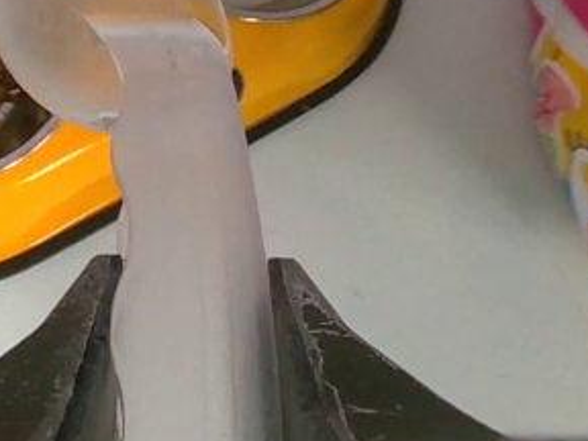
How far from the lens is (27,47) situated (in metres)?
0.16

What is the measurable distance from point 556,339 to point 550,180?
90 mm

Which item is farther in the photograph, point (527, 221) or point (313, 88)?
point (527, 221)

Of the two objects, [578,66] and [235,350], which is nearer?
[235,350]

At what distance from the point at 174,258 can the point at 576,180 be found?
0.34 meters

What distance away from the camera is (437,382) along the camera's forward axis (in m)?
0.48

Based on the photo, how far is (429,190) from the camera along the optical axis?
489 mm

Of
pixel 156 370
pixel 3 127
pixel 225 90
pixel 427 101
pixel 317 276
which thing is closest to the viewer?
pixel 156 370

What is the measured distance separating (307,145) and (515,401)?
7.09 inches

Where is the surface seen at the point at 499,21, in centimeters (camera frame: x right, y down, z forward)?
(11.9, -11.7, 52.0)

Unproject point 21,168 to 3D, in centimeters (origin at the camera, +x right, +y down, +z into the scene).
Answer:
(-11.6, -2.2, 36.3)

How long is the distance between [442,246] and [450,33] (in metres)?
0.12

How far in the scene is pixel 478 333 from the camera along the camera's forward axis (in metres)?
0.49

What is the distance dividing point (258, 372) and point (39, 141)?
0.27 m

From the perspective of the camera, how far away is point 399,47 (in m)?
0.49

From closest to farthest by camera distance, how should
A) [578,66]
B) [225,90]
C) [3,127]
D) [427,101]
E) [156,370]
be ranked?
[156,370] → [225,90] → [3,127] → [578,66] → [427,101]

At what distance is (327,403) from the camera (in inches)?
3.43

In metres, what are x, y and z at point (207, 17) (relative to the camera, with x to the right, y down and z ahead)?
(-0.015, -0.036, 0.151)

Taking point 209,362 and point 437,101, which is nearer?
point 209,362

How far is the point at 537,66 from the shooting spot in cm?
47.7

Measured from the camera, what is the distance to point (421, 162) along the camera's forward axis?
19.26 inches

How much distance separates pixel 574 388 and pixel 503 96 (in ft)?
0.55

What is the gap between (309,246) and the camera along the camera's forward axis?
1.502ft
